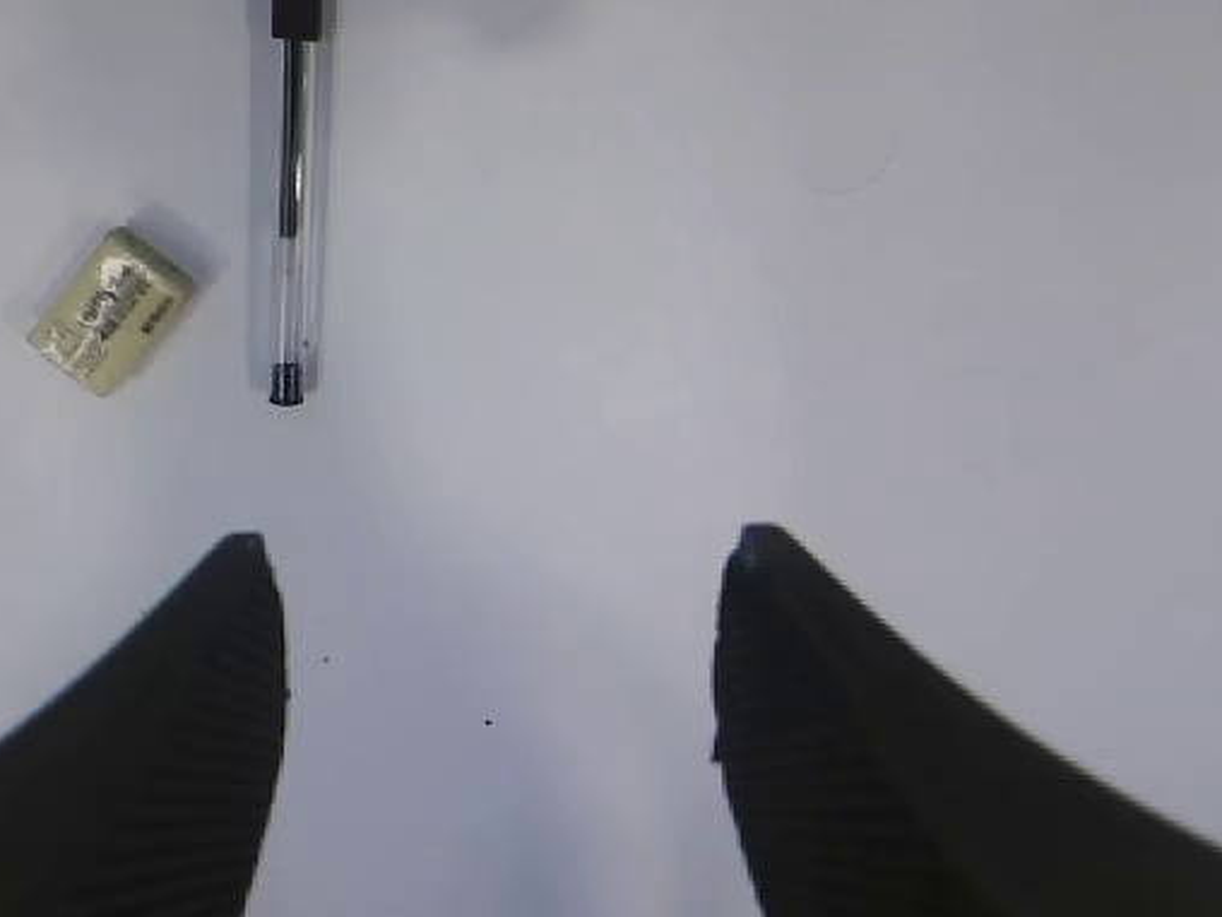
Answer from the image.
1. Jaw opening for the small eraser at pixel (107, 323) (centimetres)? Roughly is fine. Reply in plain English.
The breadth of the small eraser at pixel (107, 323) is about 2 centimetres.
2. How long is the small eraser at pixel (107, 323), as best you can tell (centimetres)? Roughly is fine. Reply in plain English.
From one end to the other, the small eraser at pixel (107, 323) is roughly 3 centimetres.
